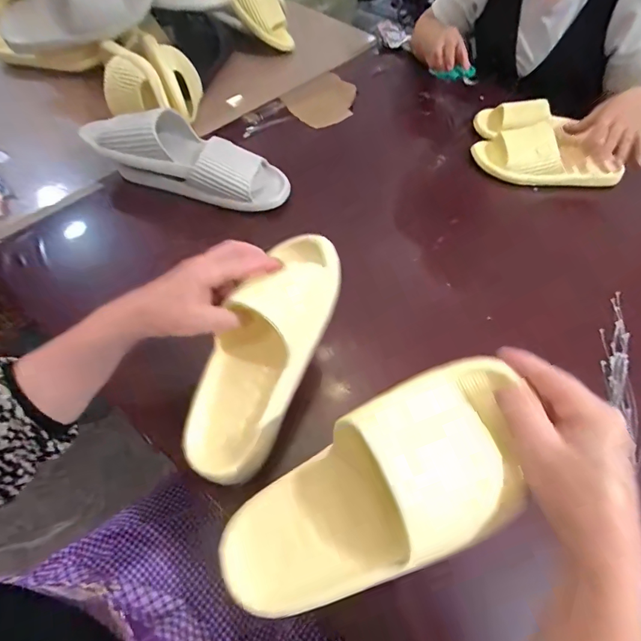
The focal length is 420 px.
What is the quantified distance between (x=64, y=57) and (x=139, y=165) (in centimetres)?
33.7

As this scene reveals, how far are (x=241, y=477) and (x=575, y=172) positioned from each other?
2.410 feet

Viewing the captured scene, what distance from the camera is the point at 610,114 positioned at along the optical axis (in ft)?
2.338

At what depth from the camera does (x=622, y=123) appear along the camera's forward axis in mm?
694

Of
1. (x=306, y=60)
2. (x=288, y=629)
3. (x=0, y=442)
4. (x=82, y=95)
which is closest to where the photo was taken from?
(x=0, y=442)

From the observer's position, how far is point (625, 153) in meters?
0.697

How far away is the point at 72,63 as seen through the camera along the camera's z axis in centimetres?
75.6

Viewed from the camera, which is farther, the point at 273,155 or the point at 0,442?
the point at 273,155

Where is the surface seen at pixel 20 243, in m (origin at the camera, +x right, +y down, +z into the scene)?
(-0.417, -0.108, 0.573)

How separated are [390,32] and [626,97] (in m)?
0.565

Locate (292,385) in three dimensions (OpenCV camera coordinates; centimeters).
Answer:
(-2.6, 6.0, 38.7)

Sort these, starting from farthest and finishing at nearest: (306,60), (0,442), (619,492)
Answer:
(306,60), (0,442), (619,492)

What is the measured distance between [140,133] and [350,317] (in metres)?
0.436

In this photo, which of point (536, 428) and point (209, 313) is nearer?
point (536, 428)

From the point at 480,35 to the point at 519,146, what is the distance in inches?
15.78

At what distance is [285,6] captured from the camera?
3.175 ft

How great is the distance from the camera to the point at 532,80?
90.1cm

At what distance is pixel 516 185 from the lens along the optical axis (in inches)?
28.68

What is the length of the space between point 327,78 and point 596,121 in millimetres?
521

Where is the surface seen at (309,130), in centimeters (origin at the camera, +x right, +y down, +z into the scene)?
(-2.2, -37.2, 81.2)

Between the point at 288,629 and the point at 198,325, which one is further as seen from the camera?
the point at 288,629

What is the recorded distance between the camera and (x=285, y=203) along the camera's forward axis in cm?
64.6

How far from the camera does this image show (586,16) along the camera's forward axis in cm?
83.1
